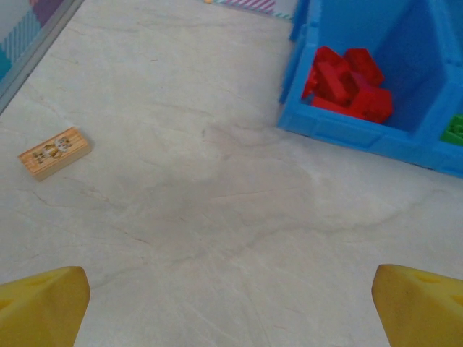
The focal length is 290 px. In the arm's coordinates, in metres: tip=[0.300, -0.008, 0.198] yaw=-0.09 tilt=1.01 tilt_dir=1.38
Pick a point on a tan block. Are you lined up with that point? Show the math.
Tan block: at (54, 152)
Where the gripper would land if lowered vertically: (195, 320)
Offset right in the picture ≈ -0.151 m
Offset up in the picture ≈ 0.148 m
Picture right, in the arm's axes = (cos(yaw), sin(yaw)) = (cos(-0.09), sin(-0.09)) = (0.996, -0.090)
Picture up, in the arm's axes = (-sin(yaw), cos(yaw)) = (0.090, 0.996)
Move = offset right × picture right + offset up × picture up = -0.151 × (0.996, -0.090) + 0.148 × (0.090, 0.996) = (-0.137, 0.161) m
New position = tip + move = (0.300, -0.008) + (-0.137, 0.161) = (0.163, 0.153) m
Length of the move = √((-0.137)² + 0.161²) = 0.211 m
Lined up (within 0.02 m)? 0.211 ≥ 0.02, so no
